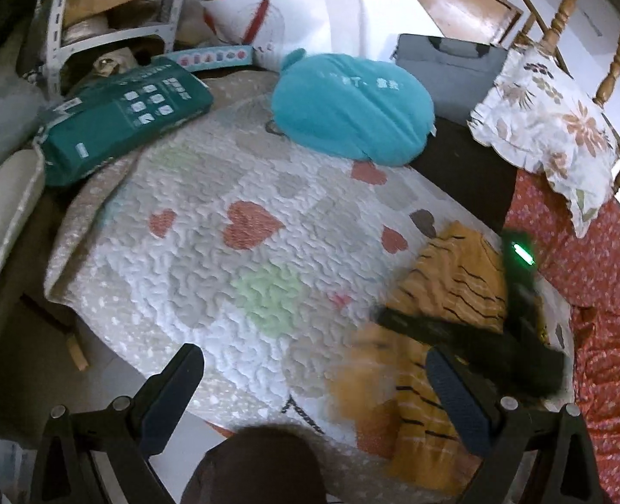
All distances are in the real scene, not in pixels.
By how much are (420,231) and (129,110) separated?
596mm

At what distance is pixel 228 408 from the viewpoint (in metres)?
0.26

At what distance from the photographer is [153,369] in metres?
0.26

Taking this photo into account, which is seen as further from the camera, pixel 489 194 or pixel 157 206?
pixel 489 194

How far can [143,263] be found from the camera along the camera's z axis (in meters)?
0.29

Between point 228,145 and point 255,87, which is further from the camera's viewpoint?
point 255,87

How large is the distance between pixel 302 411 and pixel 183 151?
1.466 ft

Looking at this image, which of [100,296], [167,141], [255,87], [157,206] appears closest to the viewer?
[100,296]

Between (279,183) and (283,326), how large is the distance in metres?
0.26

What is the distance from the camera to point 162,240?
1.041ft

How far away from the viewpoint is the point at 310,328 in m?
0.32

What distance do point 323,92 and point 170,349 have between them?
1.747 ft

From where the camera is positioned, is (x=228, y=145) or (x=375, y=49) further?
(x=375, y=49)

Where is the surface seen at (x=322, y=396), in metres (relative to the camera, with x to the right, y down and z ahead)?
(0.014, 0.168, 0.277)

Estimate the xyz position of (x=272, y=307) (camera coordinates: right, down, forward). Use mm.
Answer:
(-46, 68, 319)

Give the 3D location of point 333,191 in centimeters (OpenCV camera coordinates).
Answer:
(4.5, -11.5, 49.5)

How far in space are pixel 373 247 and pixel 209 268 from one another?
26.6cm

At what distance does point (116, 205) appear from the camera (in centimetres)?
31.9

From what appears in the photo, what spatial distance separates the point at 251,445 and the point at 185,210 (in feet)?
1.05

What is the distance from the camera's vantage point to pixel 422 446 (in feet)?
0.78

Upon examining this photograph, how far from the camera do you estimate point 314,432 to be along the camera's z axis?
0.26 meters

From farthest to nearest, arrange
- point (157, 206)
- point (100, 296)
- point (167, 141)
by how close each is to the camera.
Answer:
point (167, 141) > point (157, 206) > point (100, 296)

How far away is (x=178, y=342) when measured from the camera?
0.27 metres
